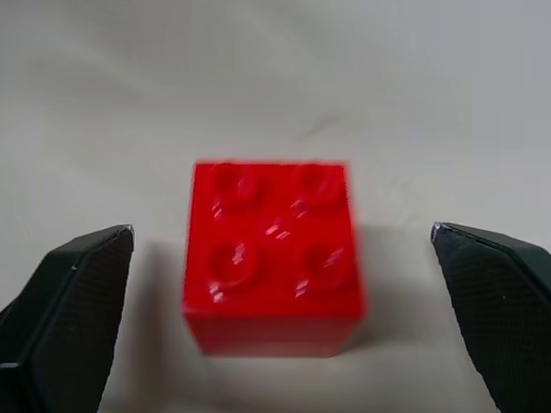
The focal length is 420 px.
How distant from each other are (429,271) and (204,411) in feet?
0.203

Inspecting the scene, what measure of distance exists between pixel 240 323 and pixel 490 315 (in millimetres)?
46

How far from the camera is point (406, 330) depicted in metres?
0.101

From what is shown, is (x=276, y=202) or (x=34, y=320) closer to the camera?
(x=34, y=320)

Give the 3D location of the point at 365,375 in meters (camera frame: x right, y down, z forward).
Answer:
(0.020, 0.038, 0.099)

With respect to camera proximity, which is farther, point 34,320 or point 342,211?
point 342,211

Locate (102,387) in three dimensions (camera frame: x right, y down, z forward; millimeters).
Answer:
(-32, 33, 76)

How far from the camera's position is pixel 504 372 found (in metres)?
0.078

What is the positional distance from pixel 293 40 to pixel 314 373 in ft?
0.378

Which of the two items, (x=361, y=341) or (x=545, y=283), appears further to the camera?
(x=361, y=341)

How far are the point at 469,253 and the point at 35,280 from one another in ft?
0.264

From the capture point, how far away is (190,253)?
0.083 m

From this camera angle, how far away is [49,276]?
0.219 feet

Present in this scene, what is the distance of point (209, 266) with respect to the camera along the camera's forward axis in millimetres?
80

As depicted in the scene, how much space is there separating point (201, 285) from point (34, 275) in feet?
0.095

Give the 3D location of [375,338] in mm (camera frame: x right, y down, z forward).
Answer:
(23, 31, 102)

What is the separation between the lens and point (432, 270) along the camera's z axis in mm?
106

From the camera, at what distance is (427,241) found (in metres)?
0.111

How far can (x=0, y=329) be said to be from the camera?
0.193 feet

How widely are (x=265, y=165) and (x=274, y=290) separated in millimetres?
28

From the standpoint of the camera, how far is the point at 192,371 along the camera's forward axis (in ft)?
0.320
